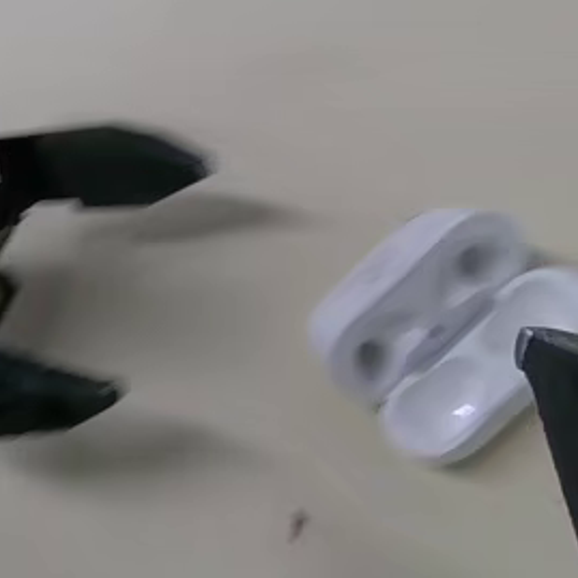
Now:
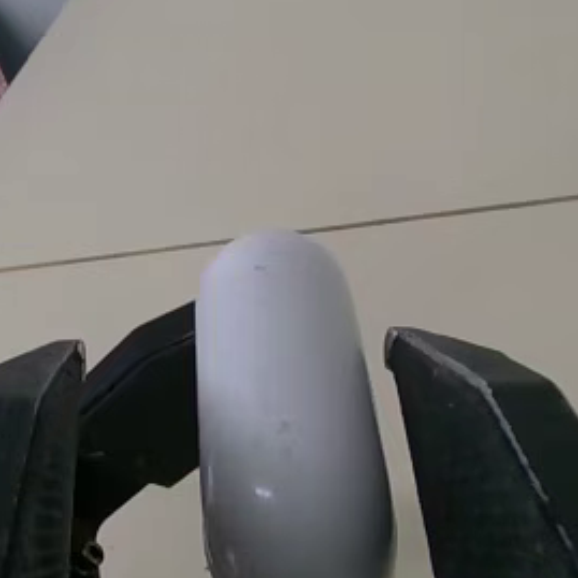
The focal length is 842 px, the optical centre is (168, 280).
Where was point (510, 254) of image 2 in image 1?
out of view
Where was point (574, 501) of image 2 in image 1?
on the gripper
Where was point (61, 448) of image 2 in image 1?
on the gripper
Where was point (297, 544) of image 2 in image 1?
moved
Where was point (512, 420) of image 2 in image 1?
on the gripper
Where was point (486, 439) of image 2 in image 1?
on the gripper
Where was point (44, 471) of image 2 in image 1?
on the gripper
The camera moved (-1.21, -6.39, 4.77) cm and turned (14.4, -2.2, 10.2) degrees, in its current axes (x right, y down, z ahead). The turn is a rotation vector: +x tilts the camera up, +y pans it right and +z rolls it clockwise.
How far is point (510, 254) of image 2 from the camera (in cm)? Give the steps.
Match in image 1: out of view, so can't triangulate
Estimated depth ≈ 26.7 cm
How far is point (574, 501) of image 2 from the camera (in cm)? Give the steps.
Match in image 1: it moves with the camera, so can't triangulate
Estimated depth ≈ 6.5 cm
